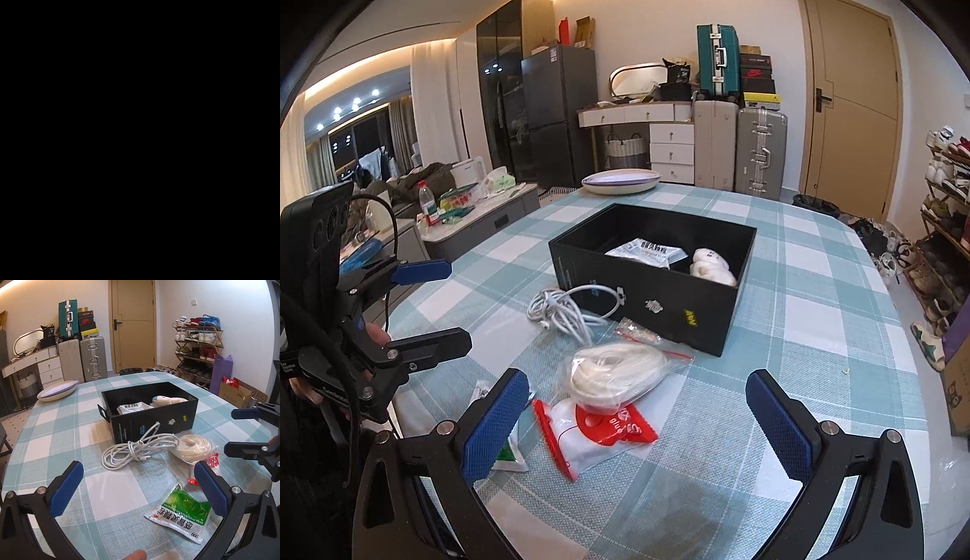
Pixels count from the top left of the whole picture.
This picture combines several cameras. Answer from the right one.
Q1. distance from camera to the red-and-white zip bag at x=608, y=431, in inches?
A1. about 5.9in

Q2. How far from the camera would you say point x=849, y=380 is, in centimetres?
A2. about 17.9cm

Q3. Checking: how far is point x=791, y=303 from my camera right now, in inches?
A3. about 10.5in

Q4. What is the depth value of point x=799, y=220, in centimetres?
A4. about 45.8cm

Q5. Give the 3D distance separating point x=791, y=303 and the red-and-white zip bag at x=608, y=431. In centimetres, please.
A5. about 23.9cm

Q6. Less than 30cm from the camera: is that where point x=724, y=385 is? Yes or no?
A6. yes

